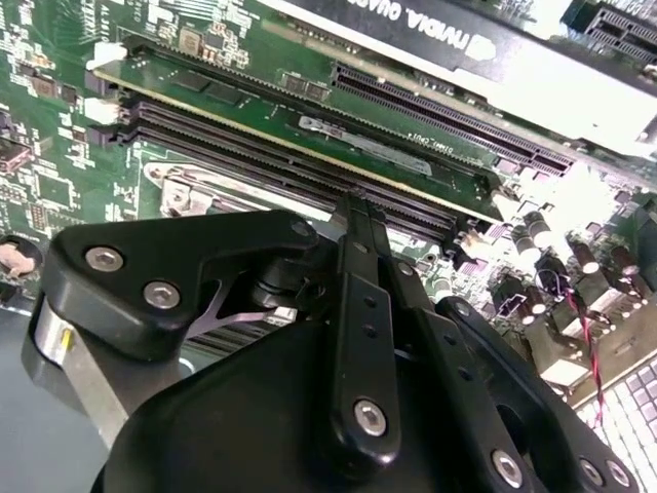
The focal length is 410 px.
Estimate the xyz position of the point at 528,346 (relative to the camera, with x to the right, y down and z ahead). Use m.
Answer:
(0.099, 0.050, 0.200)

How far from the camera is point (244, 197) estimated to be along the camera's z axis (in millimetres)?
174

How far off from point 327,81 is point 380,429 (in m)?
0.118

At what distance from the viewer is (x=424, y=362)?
8.7 centimetres

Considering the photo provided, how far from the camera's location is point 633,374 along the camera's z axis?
16.2 centimetres

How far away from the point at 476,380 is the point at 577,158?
0.155ft

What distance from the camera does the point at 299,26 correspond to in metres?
0.071

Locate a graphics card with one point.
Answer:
(482,52)

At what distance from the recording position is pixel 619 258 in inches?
6.58

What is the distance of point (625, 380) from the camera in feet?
0.540

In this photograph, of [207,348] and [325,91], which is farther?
[207,348]

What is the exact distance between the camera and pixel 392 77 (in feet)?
0.235

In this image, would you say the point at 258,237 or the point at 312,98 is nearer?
the point at 258,237

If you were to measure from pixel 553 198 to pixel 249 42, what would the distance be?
0.129 meters

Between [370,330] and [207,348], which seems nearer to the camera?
[370,330]

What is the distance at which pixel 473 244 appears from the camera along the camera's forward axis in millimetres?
157

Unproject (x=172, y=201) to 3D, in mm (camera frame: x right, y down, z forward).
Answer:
(-66, -18, 176)

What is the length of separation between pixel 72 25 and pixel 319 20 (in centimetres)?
11.9
